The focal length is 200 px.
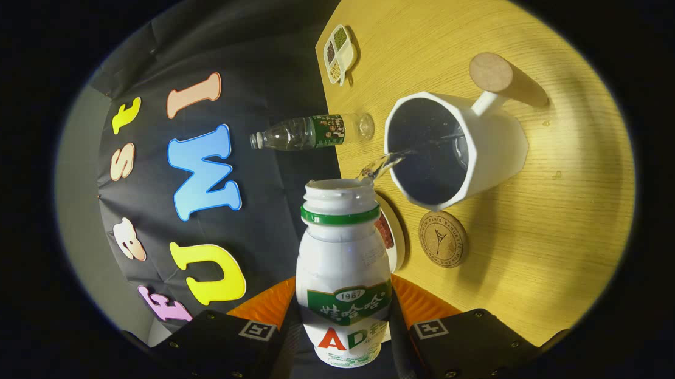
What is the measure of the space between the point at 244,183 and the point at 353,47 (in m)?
0.573

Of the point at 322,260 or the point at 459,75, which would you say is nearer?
the point at 322,260

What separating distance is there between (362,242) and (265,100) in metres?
0.750

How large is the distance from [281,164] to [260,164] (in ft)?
0.241

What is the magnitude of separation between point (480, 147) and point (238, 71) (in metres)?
0.915

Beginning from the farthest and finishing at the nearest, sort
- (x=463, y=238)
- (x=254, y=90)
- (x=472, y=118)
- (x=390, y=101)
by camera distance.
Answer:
(x=254, y=90)
(x=390, y=101)
(x=463, y=238)
(x=472, y=118)

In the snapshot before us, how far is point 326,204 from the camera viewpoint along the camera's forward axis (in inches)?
3.61

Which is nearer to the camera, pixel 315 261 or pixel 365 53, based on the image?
pixel 315 261

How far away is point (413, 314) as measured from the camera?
3.04 inches

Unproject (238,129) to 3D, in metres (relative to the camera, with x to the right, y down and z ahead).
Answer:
(-0.361, -0.254, 0.634)

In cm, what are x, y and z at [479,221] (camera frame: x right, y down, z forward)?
(15.9, 4.0, 18.1)

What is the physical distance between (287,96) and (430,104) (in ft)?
2.290

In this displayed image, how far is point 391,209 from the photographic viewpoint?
34.3 cm

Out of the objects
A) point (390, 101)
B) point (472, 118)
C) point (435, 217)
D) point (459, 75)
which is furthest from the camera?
point (390, 101)

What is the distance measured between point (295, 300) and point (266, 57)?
0.950m

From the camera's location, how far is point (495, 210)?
15.6cm

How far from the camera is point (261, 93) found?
25.37 inches

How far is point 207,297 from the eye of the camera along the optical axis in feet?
1.883

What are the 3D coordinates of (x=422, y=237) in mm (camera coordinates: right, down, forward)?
(130, 85, 279)

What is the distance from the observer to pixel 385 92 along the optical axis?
291 mm

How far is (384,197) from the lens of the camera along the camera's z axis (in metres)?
0.393

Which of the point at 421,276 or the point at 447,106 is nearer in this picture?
the point at 447,106

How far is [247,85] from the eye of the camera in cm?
63.1
